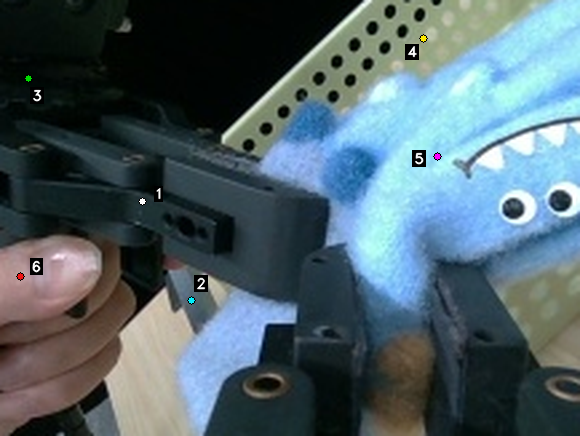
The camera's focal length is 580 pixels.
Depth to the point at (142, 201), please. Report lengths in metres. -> I'd estimate 0.131 meters.
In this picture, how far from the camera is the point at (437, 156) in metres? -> Roughly 0.089 meters.
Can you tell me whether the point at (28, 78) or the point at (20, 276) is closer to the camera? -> It's the point at (20, 276).
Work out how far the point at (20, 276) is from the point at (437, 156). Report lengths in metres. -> Roughly 0.111 meters.
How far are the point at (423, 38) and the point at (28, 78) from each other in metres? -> Estimated: 0.271 meters.
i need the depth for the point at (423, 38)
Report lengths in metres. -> Estimated at 0.379 meters.
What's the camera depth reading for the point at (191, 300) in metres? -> Around 0.285 meters.
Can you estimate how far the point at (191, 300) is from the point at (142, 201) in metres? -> Looks like 0.160 meters.
